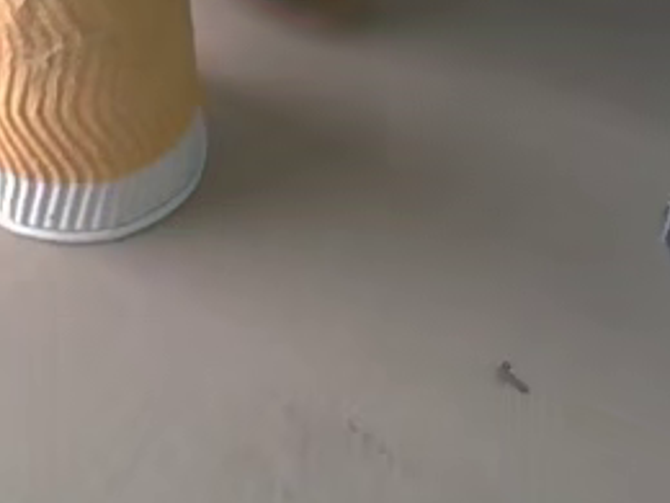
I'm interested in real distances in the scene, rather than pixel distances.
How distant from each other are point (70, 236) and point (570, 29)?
0.550ft

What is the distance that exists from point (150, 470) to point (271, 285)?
0.182 ft

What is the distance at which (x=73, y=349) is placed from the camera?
22.7 centimetres

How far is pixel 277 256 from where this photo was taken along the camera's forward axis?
0.251 m

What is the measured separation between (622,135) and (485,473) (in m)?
0.115

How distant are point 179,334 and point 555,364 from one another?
8.6cm

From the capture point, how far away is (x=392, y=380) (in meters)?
0.233

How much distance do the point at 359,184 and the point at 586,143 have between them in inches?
2.60

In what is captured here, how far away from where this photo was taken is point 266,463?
21.6 centimetres

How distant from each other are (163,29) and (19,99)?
0.118 feet

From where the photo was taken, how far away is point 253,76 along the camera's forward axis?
29.1 cm

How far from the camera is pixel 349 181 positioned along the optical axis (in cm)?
26.9

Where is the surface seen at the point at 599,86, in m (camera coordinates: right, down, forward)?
(0.076, -0.048, 0.302)

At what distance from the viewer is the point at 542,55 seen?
0.308 m

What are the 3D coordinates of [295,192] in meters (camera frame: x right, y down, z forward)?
(-0.011, -0.016, 0.264)

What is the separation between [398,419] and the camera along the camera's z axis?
22.7 cm

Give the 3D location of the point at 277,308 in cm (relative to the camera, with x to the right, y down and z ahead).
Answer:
(-1.4, 1.3, 24.1)

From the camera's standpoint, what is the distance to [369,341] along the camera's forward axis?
0.782 feet
